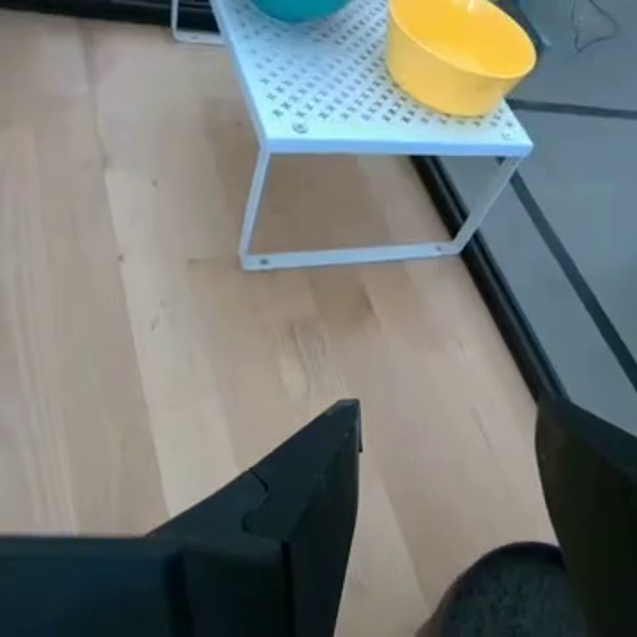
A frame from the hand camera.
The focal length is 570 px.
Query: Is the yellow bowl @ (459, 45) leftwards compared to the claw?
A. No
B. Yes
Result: A
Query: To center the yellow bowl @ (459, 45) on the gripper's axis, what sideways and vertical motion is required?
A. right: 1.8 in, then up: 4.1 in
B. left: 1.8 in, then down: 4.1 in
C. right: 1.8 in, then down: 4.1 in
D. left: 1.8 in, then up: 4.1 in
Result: A
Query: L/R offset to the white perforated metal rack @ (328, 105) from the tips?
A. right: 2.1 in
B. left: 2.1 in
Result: B
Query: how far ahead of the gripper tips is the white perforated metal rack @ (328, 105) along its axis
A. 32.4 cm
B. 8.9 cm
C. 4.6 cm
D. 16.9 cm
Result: A
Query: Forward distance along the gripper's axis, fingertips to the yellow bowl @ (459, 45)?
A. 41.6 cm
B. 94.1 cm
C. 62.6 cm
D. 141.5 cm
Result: A
